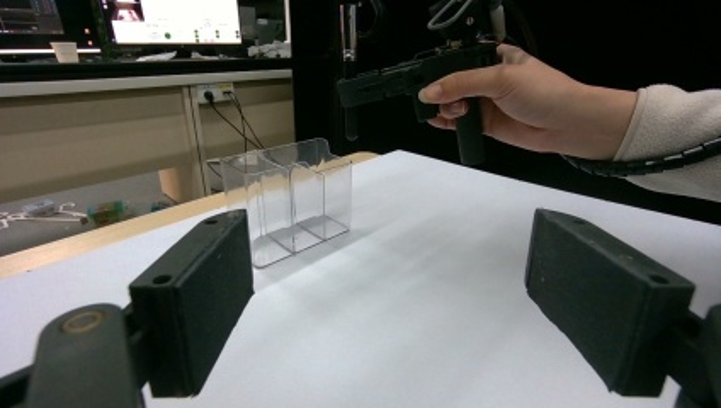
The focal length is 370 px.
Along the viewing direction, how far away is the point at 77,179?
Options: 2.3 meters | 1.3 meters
1.3 meters
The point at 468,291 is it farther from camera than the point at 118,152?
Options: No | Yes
No
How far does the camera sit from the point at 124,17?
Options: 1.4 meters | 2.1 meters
1.4 meters
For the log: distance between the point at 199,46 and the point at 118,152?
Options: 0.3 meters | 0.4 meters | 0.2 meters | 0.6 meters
0.6 meters
